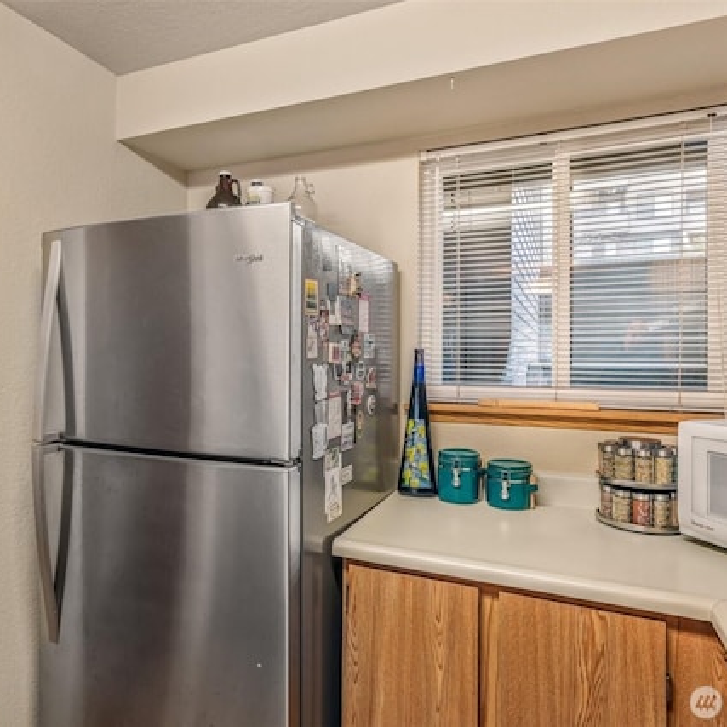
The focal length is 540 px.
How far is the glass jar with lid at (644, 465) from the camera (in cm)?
143.5
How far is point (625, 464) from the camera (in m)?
1.454
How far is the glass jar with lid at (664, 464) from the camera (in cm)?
141.9
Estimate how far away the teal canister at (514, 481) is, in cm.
163.0
